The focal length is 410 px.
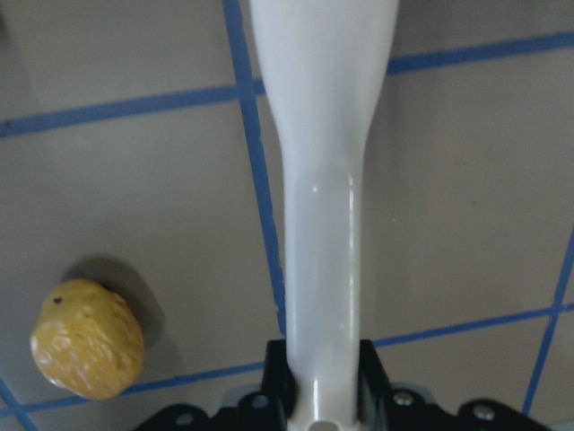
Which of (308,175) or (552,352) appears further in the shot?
(552,352)

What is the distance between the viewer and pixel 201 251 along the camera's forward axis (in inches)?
11.84

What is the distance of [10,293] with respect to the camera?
0.299m

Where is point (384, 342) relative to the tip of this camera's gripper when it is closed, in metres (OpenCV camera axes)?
(0.072, 0.057, 0.213)

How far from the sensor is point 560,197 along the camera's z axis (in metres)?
0.318

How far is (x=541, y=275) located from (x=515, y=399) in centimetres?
16.9

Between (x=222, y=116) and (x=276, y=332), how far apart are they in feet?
0.621

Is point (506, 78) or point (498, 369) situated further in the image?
point (498, 369)

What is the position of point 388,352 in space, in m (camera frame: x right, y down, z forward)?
(0.088, 0.128, 0.380)

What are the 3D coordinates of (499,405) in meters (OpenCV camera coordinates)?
(0.053, 0.049, 0.105)

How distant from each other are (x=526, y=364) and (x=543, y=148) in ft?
0.777

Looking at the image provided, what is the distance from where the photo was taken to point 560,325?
1.287 ft

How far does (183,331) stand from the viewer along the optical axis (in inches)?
13.26

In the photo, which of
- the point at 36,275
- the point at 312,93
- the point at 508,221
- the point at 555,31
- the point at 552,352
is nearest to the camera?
the point at 312,93

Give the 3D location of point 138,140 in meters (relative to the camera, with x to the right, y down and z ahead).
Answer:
(-0.094, -0.044, 0.254)

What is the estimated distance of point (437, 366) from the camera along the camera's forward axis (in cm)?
39.9

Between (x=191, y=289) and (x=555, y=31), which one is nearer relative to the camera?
(x=555, y=31)

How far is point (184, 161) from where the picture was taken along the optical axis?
26.5 cm

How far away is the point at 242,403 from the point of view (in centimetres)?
11.2

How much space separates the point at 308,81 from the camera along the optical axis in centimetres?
11.4

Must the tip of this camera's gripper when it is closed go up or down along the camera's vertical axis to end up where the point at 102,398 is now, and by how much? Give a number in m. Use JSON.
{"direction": "down", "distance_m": 0.070}

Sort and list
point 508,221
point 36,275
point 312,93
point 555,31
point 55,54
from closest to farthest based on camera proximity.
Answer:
1. point 312,93
2. point 55,54
3. point 555,31
4. point 36,275
5. point 508,221

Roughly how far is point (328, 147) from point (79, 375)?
25.1 cm

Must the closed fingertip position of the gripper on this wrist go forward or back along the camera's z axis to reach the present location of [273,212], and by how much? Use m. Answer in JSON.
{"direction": "forward", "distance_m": 0.132}

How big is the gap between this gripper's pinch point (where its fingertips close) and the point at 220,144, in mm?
156

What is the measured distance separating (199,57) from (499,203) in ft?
0.780

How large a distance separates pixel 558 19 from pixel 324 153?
22.6cm
